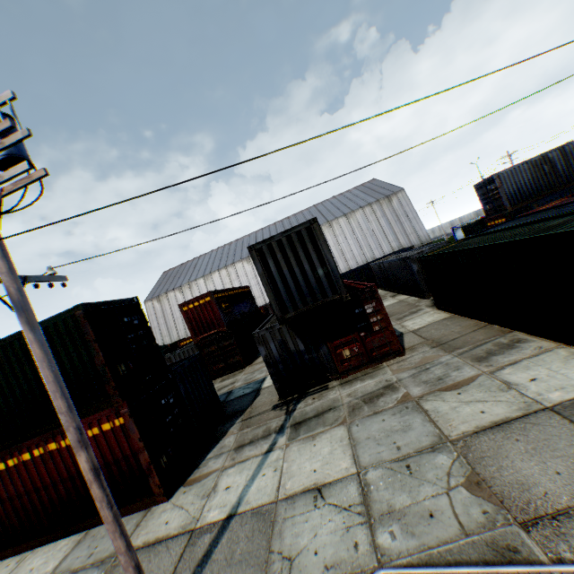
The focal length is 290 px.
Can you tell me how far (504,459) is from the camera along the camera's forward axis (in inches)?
196

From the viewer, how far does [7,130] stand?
4258 mm

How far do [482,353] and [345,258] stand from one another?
3757cm

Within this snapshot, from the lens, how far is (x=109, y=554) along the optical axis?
6793 mm

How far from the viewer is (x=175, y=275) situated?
55969mm

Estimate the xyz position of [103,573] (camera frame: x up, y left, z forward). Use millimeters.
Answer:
(-6260, 4007, 6270)

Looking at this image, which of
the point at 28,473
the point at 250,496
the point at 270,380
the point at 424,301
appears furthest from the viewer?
the point at 424,301

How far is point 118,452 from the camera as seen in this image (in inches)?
320

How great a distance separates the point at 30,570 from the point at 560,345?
15.0 m

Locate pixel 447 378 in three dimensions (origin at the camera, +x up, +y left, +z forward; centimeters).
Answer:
(-263, -463, 830)

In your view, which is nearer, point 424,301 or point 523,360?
point 523,360

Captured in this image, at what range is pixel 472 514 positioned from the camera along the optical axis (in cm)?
432

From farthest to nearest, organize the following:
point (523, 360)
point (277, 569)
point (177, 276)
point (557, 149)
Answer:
point (177, 276) → point (557, 149) → point (523, 360) → point (277, 569)

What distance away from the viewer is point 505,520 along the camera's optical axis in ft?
13.3

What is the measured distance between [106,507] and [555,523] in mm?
6348

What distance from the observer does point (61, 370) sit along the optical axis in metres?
8.12

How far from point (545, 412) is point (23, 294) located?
31.3ft

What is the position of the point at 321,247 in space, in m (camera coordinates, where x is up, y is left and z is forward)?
(1.32, -1.17, 9.71)

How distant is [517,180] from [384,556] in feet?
84.6

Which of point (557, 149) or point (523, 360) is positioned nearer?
point (523, 360)

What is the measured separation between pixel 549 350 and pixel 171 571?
10.1 metres

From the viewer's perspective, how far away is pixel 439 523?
438 cm

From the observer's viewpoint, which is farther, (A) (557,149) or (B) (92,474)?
(A) (557,149)
